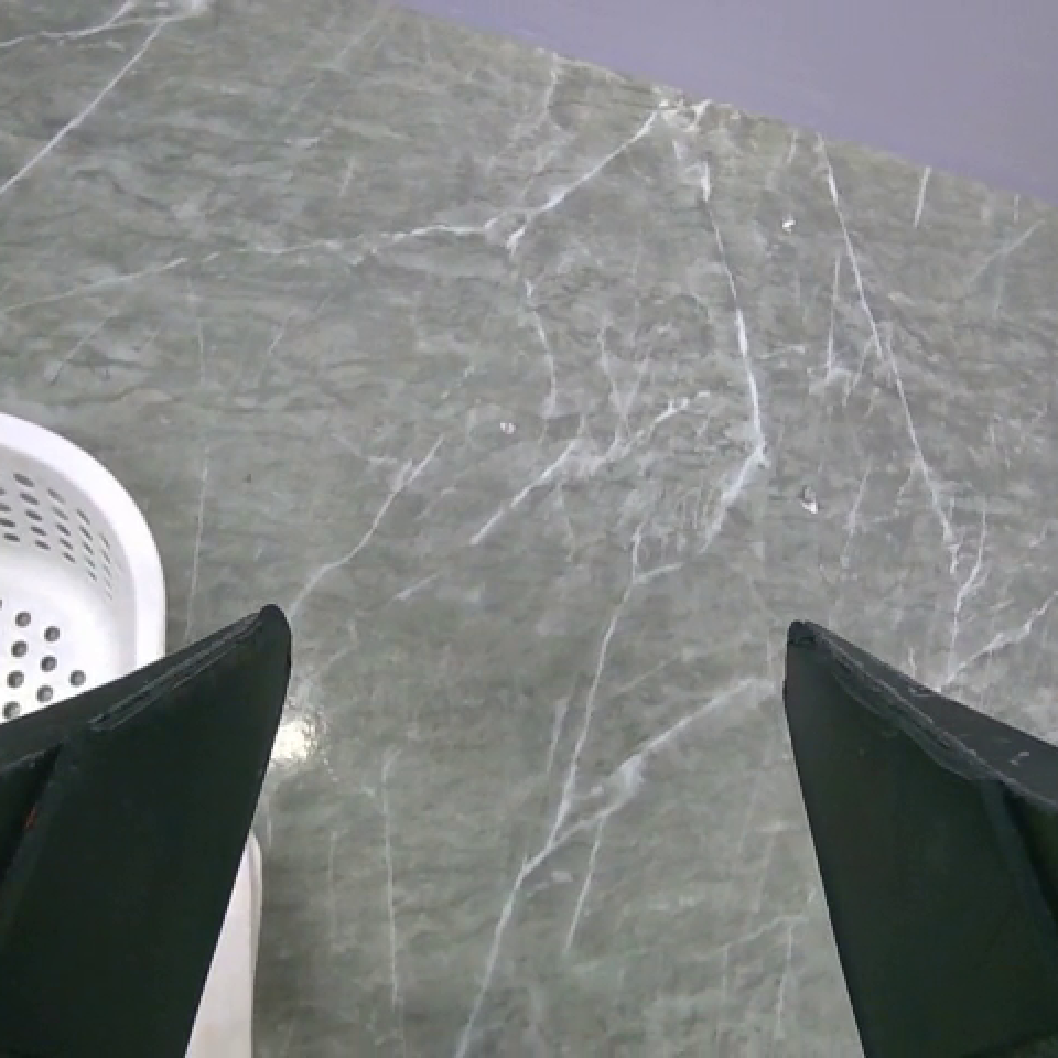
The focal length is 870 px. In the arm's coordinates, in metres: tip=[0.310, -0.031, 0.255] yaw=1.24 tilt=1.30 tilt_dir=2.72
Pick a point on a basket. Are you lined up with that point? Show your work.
Basket: pixel (14, 583)
Going straight down, the gripper lands at: (369, 793)
Gap right in the picture ≈ -0.148 m
Gap up in the picture ≈ 0.072 m
Picture right, in the arm's axes = (cos(yaw), sin(yaw)) = (cos(1.24), sin(1.24)) = (0.325, 0.946)
Picture up, in the arm's axes = (-sin(yaw), cos(yaw)) = (-0.946, 0.325)
Move = gap right · picture right + gap up · picture up = -0.148 · (0.325, 0.946) + 0.072 · (-0.946, 0.325) = (-0.116, -0.117) m
Goal = tip + move = (0.310, -0.031) + (-0.116, -0.117) = (0.194, -0.148) m
Distance to move = √((-0.116)² + (-0.117)²) = 0.165 m
Lined up (within 0.02 m)? 0.165 ≥ 0.02, so no
